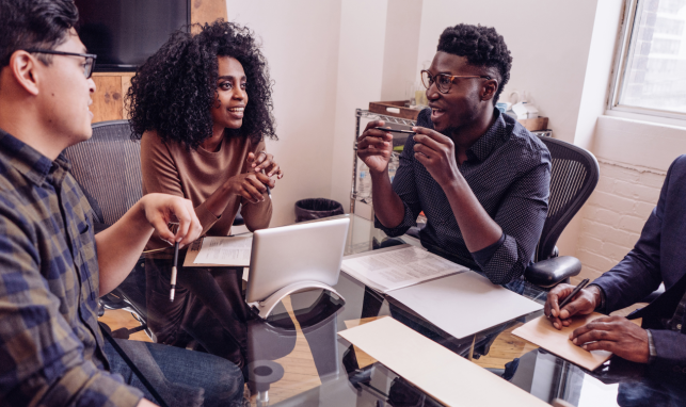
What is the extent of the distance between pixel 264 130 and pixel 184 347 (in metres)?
1.17

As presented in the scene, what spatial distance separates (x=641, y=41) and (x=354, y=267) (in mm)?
2348

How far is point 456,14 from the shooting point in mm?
3187

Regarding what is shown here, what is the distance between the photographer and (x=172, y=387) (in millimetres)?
914

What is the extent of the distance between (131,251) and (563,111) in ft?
8.10

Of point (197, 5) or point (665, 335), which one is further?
point (197, 5)

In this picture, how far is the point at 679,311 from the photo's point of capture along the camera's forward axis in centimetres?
128

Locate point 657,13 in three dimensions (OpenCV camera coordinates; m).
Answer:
(1.63, -0.98, 2.74)

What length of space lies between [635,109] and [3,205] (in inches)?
120

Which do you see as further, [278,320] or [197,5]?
[197,5]

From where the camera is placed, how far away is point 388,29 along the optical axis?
10.9ft

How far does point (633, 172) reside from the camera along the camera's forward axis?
8.94ft

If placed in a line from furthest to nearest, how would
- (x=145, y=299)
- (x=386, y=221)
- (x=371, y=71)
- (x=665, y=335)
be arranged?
(x=371, y=71), (x=386, y=221), (x=145, y=299), (x=665, y=335)

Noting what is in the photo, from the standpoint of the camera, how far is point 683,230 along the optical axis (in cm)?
131

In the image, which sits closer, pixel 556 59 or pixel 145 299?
pixel 145 299

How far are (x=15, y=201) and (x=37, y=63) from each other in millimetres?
218

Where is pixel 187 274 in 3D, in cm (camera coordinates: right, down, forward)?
(-42, 19, 135)

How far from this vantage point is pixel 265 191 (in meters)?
1.65

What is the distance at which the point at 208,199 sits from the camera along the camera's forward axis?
5.33 ft

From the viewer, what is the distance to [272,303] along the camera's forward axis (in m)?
1.16

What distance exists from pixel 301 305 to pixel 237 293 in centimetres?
17

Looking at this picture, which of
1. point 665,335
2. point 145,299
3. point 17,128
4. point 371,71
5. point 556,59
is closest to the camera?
point 17,128

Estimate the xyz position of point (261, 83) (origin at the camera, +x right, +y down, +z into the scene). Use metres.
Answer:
(-0.33, -0.48, 2.06)
